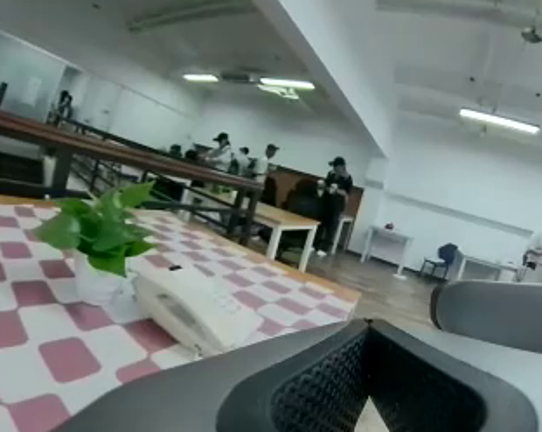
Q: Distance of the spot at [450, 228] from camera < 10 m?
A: yes
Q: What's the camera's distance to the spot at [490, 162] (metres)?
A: 3.561 m
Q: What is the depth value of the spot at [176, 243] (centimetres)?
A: 93.3 cm
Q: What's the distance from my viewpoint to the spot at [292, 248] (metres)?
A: 3.183 m
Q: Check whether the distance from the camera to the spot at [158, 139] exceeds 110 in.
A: yes
